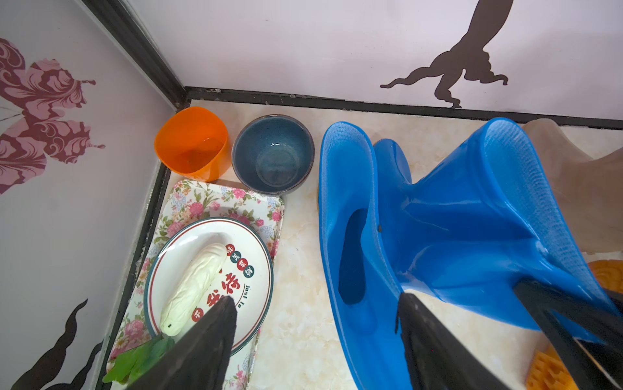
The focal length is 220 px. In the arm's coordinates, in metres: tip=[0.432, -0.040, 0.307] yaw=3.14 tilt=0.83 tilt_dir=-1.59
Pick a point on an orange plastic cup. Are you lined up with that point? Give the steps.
Orange plastic cup: at (191, 145)
Going straight down, the gripper lands at: (312, 284)
Gap right in the picture: about -0.227 m
Gap up in the picture: about 0.231 m
Picture right, in the arm's axes = (cos(yaw), sin(yaw)) = (cos(3.14), sin(3.14)) = (-1.000, 0.002)
Picture up, in the arm's axes = (-sin(yaw), cos(yaw)) = (-0.002, -1.000)
Move = gap right * picture right + gap up * picture up = -0.227 * (-1.000, 0.002) + 0.231 * (-0.002, -1.000) = (0.227, -0.231) m
Goal = tip + move = (0.432, -0.040) + (0.227, -0.231) = (0.659, -0.271) m
Length of the move = sqrt(0.227^2 + (-0.231)^2) = 0.324 m
Lined up (within 0.02 m)? 0.324 >= 0.02, so no
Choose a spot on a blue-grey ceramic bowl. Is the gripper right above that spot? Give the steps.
Blue-grey ceramic bowl: at (273, 155)
Going straight down, the gripper lands at: (312, 284)
Gap right in the picture: about -0.074 m
Gap up in the picture: about 0.215 m
Picture right, in the arm's axes = (cos(yaw), sin(yaw)) = (cos(3.14), sin(3.14)) = (-1.000, 0.002)
Picture up, in the arm's axes = (-sin(yaw), cos(yaw)) = (-0.002, -1.000)
Move = gap right * picture right + gap up * picture up = -0.074 * (-1.000, 0.002) + 0.215 * (-0.002, -1.000) = (0.074, -0.215) m
Goal = tip + move = (0.432, -0.040) + (0.074, -0.215) = (0.506, -0.255) m
Length of the move = sqrt(0.074^2 + (-0.215)^2) = 0.227 m
Lined up (within 0.02 m)? 0.227 >= 0.02, so no
